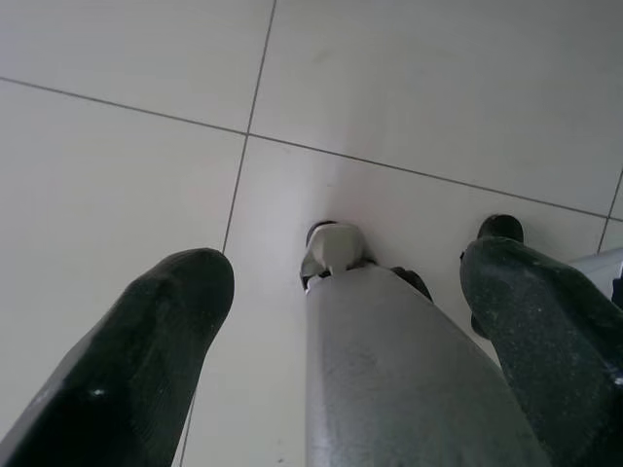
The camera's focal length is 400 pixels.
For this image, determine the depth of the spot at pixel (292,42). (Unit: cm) 57.7 cm
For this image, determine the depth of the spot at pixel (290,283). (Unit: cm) 62.6 cm
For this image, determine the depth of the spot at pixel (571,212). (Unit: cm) 61.4 cm
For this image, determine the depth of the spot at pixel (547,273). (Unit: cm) 7.3 cm
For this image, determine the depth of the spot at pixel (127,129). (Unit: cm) 59.9 cm
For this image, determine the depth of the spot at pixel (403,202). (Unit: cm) 60.5 cm
